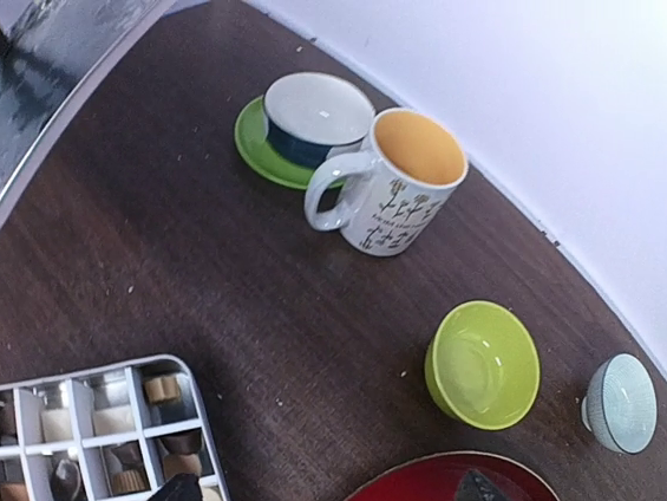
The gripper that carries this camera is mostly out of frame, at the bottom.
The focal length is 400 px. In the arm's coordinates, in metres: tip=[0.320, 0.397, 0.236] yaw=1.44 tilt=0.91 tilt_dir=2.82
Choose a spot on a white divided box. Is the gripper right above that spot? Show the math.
White divided box: at (25, 460)
Going straight down, the gripper lands at: (263, 480)
Gap right in the image: about -0.164 m
Gap up in the image: about -0.005 m (as if seen from straight overhead; perspective puts the point's pixel above the landing spot)
Image right, in the arm's axes = (cos(yaw), sin(yaw)) = (cos(1.44), sin(1.44)) = (0.130, 0.991)
Image up, in the arm's axes = (-sin(yaw), cos(yaw)) = (-0.991, 0.130)
Move = gap right * image right + gap up * image up = -0.164 * (0.130, 0.991) + (-0.005) * (-0.991, 0.130) = (-0.016, -0.163) m
New position = tip + move = (0.320, 0.397) + (-0.016, -0.163) = (0.304, 0.234) m
Length of the move = sqrt((-0.016)^2 + (-0.163)^2) = 0.164 m
Lined up (within 0.02 m)? 0.164 >= 0.02, so no
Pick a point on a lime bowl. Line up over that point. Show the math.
Lime bowl: at (482, 357)
Going straight down, the gripper lands at: (263, 480)
Gap right in the image: about 0.201 m
Gap up in the image: about 0.103 m
Image right, in the arm's axes = (cos(yaw), sin(yaw)) = (cos(1.44), sin(1.44)) = (0.130, 0.991)
Image up, in the arm's axes = (-sin(yaw), cos(yaw)) = (-0.991, 0.130)
Move = gap right * image right + gap up * image up = 0.201 * (0.130, 0.991) + 0.103 * (-0.991, 0.130) = (-0.076, 0.213) m
New position = tip + move = (0.320, 0.397) + (-0.076, 0.213) = (0.244, 0.610) m
Length of the move = sqrt((-0.076)^2 + 0.213^2) = 0.226 m
Lined up before the move (within 0.02 m)? 0.226 >= 0.02, so no
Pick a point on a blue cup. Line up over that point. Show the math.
Blue cup: at (319, 115)
Going straight down, the gripper lands at: (263, 480)
Gap right in the image: about 0.033 m
Gap up in the image: about 0.324 m
Image right, in the arm's axes = (cos(yaw), sin(yaw)) = (cos(1.44), sin(1.44)) = (0.130, 0.991)
Image up, in the arm's axes = (-sin(yaw), cos(yaw)) = (-0.991, 0.130)
Move = gap right * image right + gap up * image up = 0.033 * (0.130, 0.991) + 0.324 * (-0.991, 0.130) = (-0.317, 0.075) m
New position = tip + move = (0.320, 0.397) + (-0.317, 0.075) = (0.003, 0.472) m
Length of the move = sqrt((-0.317)^2 + 0.075^2) = 0.326 m
Lined up before the move (within 0.02 m)? 0.326 >= 0.02, so no
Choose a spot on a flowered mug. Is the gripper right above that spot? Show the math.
Flowered mug: at (381, 215)
Going straight down, the gripper lands at: (263, 480)
Gap right in the image: about 0.085 m
Gap up in the image: about 0.205 m
Image right, in the arm's axes = (cos(yaw), sin(yaw)) = (cos(1.44), sin(1.44)) = (0.130, 0.991)
Image up, in the arm's axes = (-sin(yaw), cos(yaw)) = (-0.991, 0.130)
Move = gap right * image right + gap up * image up = 0.085 * (0.130, 0.991) + 0.205 * (-0.991, 0.130) = (-0.192, 0.111) m
New position = tip + move = (0.320, 0.397) + (-0.192, 0.111) = (0.128, 0.508) m
Length of the move = sqrt((-0.192)^2 + 0.111^2) = 0.222 m
Lined up (within 0.02 m)? 0.222 >= 0.02, so no
